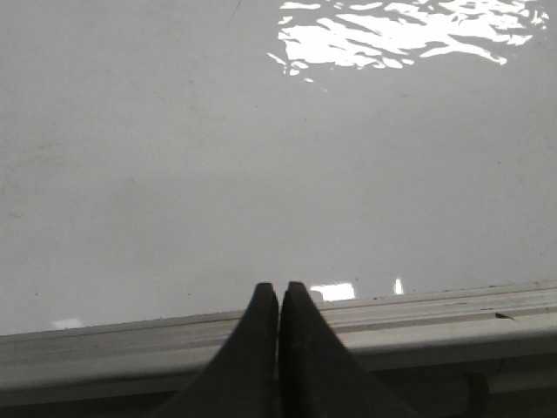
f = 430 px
### The surface at (345,260) is less than 30 centimeters from camera, true? Yes or no?
yes

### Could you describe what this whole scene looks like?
A glossy, pale grey-white surface fills most of the view, with bright rippled reflections near the top. A light-coloured ledge or rim runs along its lower edge, and the area beneath is dark. Two dark, pointed gripper fingers reach in from the bottom centre.

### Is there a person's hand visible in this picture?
No, there isn't.

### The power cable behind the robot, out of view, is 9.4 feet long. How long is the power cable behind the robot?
The power cable is 9.4 feet long.

### I wonder if the surface at (162,35) is further away from the camera than the point seen at (418,316). Yes or no?
yes

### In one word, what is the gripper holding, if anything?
Nothing

